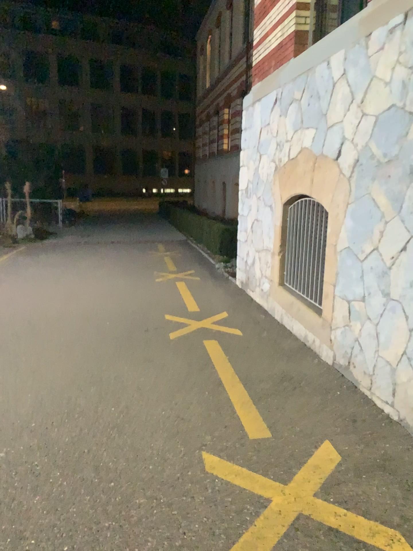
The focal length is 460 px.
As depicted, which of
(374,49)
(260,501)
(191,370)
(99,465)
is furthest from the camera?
(191,370)

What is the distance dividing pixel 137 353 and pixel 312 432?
206 centimetres

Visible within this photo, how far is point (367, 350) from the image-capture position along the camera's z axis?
11.2ft

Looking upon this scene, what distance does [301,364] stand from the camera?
4176mm

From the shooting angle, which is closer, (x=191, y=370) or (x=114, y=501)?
(x=114, y=501)

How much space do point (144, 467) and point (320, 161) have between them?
3019mm

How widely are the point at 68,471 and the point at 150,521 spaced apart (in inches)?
25.0

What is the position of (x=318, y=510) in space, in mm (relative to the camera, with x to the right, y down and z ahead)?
(476, 1015, 1937)

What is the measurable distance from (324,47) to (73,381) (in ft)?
11.7

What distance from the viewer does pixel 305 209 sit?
4.77 m

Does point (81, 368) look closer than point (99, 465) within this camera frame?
No

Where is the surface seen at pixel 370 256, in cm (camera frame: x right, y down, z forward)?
(120, -10, 334)

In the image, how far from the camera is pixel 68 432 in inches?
118

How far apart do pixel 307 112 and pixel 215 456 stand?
3.25 meters

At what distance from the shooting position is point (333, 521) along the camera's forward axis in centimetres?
192

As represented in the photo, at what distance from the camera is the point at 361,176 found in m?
3.44

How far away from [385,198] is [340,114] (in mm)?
975

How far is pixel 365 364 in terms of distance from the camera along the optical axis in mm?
3439

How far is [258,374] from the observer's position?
3.95 meters

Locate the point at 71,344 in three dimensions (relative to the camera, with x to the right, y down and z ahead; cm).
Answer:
(-137, 76, 468)

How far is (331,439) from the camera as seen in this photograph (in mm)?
2889

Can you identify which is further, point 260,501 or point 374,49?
point 374,49

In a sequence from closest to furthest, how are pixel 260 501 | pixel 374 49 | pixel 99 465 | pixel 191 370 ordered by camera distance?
1. pixel 260 501
2. pixel 99 465
3. pixel 374 49
4. pixel 191 370
